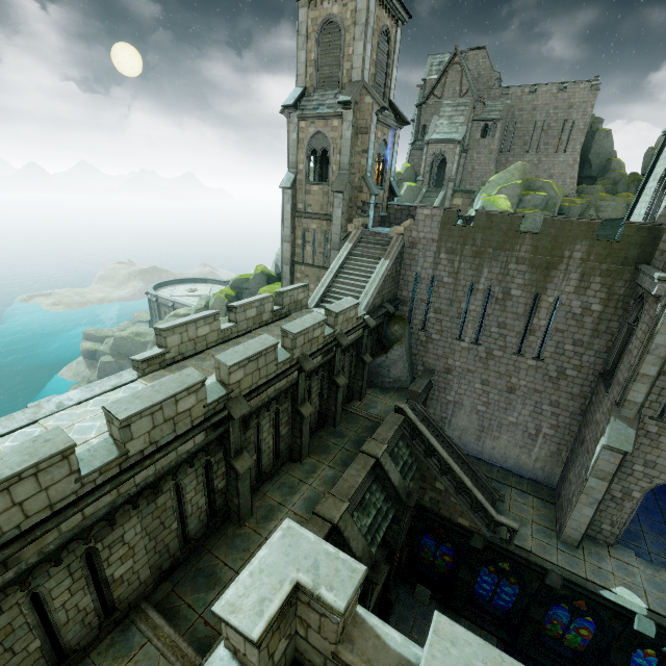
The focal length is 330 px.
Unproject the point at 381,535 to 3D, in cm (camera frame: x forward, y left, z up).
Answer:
(1304, -189, -793)

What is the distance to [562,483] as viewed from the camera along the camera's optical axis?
18.1 metres

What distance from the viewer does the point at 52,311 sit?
229ft

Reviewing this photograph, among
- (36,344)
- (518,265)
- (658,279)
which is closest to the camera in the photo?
(658,279)

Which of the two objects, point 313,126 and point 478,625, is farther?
point 313,126

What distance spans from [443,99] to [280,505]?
52.6 m

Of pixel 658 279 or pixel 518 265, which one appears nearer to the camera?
pixel 658 279

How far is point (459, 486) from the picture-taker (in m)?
16.2

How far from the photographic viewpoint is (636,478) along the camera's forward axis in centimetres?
1462

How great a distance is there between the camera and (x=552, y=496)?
18.5 metres

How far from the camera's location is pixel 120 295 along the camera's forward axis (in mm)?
79688

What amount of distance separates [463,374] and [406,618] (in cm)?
1383

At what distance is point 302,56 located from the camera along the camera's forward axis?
21.2m

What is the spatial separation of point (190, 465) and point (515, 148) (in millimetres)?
53421

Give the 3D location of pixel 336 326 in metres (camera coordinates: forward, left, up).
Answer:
(14.57, -0.16, 0.30)

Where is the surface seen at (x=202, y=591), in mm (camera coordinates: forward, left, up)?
(9430, 3698, -7323)

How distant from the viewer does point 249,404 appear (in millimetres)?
10586

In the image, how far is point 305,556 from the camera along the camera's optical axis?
4.19 meters

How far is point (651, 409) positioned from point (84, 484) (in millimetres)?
19288

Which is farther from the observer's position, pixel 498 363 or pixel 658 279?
pixel 498 363

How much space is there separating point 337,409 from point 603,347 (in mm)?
13613

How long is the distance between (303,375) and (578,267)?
1430cm

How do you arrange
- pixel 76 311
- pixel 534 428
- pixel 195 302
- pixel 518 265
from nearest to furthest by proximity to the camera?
1. pixel 518 265
2. pixel 534 428
3. pixel 195 302
4. pixel 76 311
